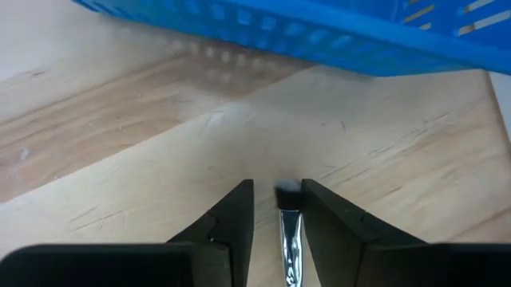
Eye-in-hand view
Operator: Compute the distance from the fingertips to the paintbrush at pixel (289, 231). Use inches. Just the number.
Robot: 0.7
